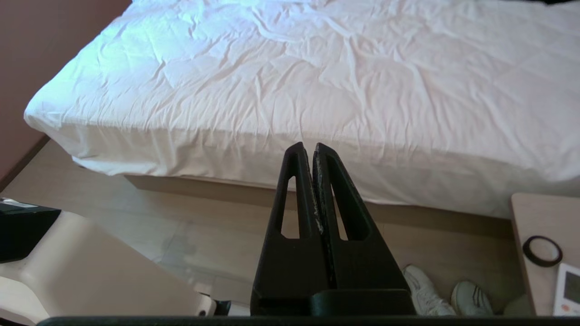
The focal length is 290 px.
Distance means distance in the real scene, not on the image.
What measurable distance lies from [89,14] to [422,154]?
2.482 m

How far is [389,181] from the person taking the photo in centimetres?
78.6

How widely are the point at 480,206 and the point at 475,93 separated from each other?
294 millimetres

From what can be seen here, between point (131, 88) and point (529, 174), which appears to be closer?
point (529, 174)

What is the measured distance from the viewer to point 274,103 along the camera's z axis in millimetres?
847

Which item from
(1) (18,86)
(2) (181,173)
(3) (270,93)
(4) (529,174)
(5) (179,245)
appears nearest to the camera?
(4) (529,174)

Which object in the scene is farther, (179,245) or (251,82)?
(179,245)

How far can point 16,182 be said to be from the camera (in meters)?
1.740

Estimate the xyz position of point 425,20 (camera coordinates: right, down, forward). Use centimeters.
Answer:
(45.1, -47.0, 96.0)

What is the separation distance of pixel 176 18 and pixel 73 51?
123.9 cm

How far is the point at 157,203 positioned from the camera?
1.443 metres

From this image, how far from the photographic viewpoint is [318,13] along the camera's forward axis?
111.3cm

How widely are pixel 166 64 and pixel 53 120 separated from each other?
47.7cm

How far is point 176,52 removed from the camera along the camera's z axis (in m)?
1.123

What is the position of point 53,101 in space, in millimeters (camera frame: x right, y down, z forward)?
(-886, -228, 1089)

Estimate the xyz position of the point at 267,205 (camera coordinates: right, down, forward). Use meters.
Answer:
(-0.102, 0.193, 1.320)

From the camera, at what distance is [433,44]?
34.60 inches

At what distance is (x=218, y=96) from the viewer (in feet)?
2.980

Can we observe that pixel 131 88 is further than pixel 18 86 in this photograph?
No

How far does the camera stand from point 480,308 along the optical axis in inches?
35.53

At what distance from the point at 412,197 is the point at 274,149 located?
40.9cm

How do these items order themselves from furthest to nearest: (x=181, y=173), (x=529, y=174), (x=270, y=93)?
1. (x=181, y=173)
2. (x=270, y=93)
3. (x=529, y=174)

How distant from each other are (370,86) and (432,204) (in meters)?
0.373
